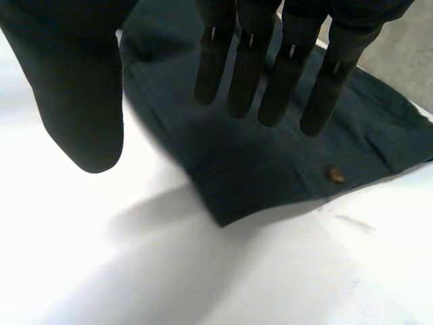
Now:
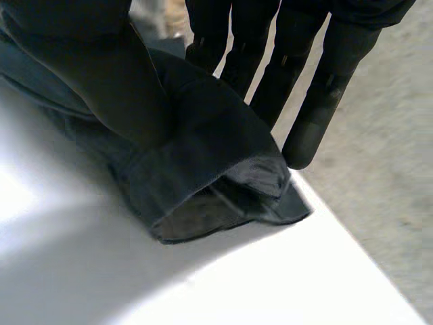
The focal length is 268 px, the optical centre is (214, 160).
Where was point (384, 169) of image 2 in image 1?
out of view
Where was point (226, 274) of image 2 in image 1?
[375, 209]
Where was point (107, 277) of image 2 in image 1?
[281, 216]
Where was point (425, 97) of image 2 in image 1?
out of view
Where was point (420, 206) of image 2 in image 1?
out of view
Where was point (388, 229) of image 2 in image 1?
out of view
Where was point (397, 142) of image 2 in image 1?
out of view
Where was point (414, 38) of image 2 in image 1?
out of view
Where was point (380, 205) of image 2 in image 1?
out of view
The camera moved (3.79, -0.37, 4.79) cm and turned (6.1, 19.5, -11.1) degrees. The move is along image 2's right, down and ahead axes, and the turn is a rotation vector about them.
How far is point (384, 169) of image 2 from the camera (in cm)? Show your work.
Same point in image 1: out of view, so can't triangulate
Estimated depth ≈ 58.3 cm
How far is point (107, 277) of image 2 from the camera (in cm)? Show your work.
Same point in image 1: (281, 216)
Lens distortion: small
With the camera's turn undone = (281, 216) rotated by (-6.1, -19.5, 11.1) degrees = (174, 248)
Parallax in x = 174 − 107 = 67 px
Pixels from centre = 174 − 214 = -40 px
Depth = (focal length × move right − pixels from centre × move ahead) ÷ parallax = (268 × 3.79 − (-40) × 4.79) ÷ 67 = (1015.72 − (-191.6)) ÷ 67 = 1207.32 ÷ 67 = 18.0 cm
